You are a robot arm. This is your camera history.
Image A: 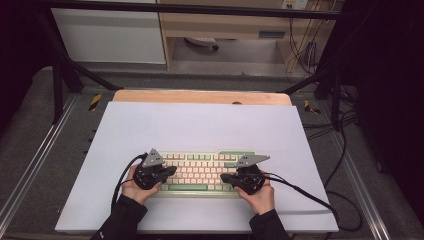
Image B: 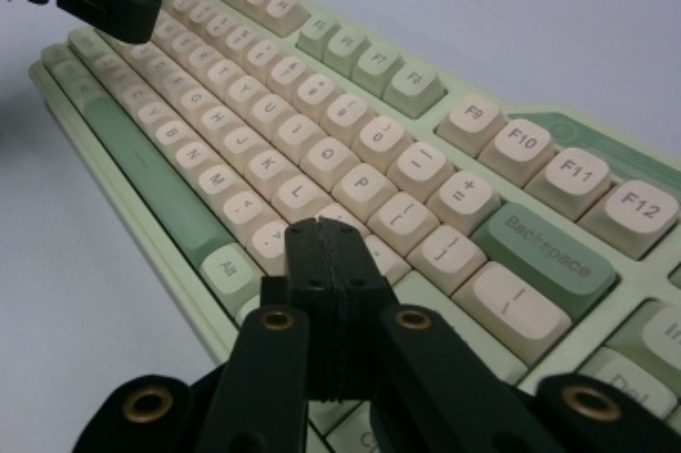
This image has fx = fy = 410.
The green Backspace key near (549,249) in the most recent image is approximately 2 cm in width.
